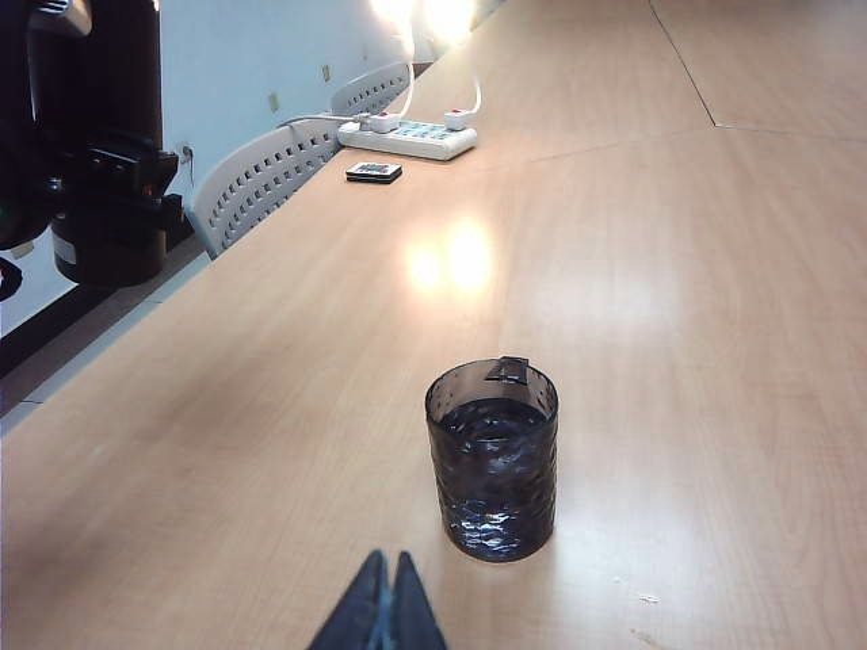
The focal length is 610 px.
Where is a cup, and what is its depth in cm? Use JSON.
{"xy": [493, 457], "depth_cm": 33.2}
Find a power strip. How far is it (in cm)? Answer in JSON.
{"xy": [408, 137], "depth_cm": 112.6}
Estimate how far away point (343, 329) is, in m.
0.63
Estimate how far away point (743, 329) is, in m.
0.56
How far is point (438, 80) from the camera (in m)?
1.74
